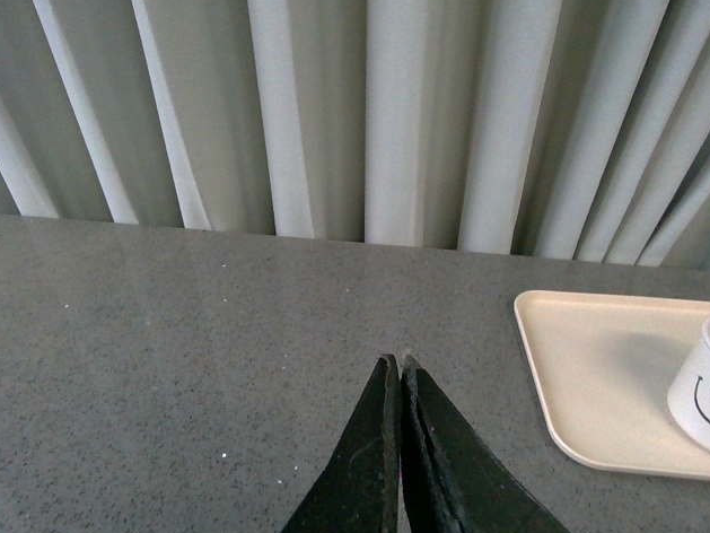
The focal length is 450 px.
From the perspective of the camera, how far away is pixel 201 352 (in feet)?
1.438

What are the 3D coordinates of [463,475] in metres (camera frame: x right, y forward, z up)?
(0.016, 0.064, -0.030)

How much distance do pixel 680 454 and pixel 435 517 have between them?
0.386 m

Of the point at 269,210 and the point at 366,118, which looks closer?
the point at 366,118

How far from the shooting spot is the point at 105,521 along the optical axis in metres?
0.298

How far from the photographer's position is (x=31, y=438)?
35.2cm

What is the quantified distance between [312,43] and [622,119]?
34.3cm

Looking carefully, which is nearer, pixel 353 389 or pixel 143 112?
pixel 353 389

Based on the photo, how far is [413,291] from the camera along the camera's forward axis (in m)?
0.532

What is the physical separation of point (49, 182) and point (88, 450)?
476mm

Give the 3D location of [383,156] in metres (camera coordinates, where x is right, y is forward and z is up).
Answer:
(0.034, 0.546, 0.133)

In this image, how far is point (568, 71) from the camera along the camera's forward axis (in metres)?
0.496

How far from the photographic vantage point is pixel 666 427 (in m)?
0.371

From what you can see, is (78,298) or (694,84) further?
(78,298)

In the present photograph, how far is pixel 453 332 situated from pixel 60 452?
362mm

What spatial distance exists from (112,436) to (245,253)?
0.296m

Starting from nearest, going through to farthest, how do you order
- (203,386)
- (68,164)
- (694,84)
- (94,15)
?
(203,386), (694,84), (94,15), (68,164)

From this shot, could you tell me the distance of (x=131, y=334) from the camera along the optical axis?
460mm

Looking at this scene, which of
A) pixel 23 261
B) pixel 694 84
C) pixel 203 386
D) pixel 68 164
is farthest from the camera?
pixel 68 164

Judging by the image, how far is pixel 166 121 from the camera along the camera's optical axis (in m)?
0.544

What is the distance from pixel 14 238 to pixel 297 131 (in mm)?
437

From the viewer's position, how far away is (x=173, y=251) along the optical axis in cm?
60.3

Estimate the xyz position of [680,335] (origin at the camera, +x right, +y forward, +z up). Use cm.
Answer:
(34.3, 47.0, -7.3)
